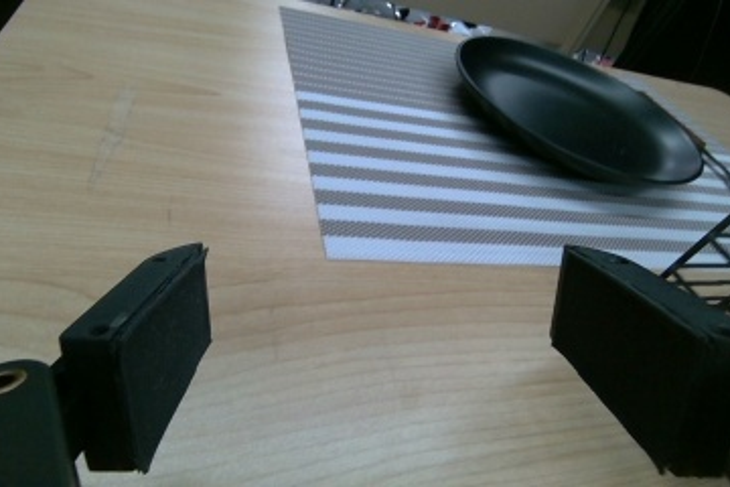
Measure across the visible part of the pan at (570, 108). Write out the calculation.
Actual size ≈ 21.4 cm
Edges: (457, 55), (699, 176)
Apparent size = √((699 - 457)² + (176 - 55)²) = 271 px
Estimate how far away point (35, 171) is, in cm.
20.4
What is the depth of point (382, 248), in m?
0.23
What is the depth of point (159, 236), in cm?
19.7
